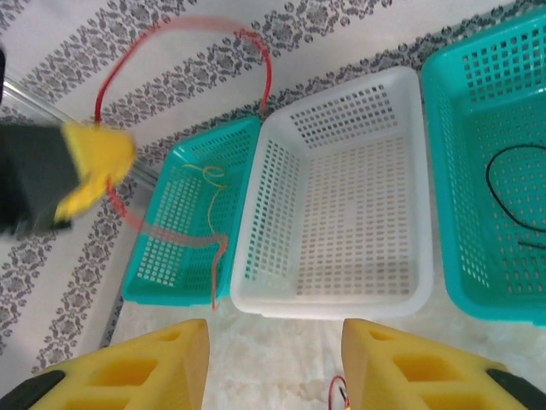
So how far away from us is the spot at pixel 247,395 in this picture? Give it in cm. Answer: 49.8
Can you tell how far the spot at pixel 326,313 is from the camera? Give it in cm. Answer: 37.4
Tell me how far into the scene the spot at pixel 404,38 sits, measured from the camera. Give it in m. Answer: 0.485
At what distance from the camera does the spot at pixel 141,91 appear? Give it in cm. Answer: 67.1
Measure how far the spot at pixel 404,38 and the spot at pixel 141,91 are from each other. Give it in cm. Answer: 49.4
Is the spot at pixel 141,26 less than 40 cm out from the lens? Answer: no
